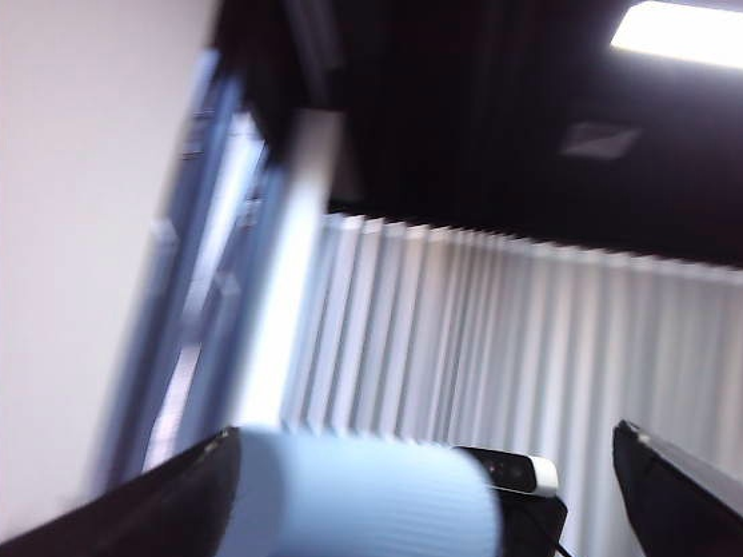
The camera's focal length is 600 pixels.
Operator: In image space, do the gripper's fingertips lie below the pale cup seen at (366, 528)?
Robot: no
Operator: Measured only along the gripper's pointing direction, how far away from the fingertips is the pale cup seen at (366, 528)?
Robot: 4.7 centimetres
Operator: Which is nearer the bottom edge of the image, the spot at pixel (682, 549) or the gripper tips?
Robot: the spot at pixel (682, 549)
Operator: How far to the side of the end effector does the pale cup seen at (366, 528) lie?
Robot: left by 2.0 centimetres
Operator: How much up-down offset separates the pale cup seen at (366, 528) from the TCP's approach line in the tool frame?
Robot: down by 6.1 centimetres
